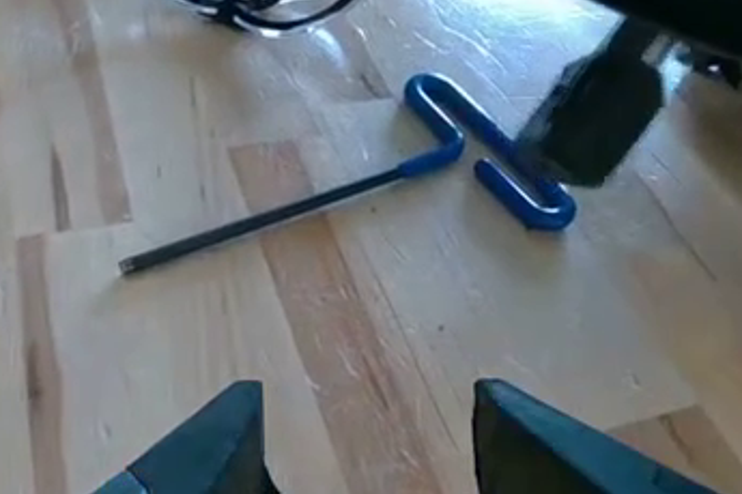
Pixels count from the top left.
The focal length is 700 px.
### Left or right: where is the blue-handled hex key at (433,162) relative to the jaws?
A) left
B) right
B

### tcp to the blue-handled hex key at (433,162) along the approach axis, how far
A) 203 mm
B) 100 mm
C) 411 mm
A

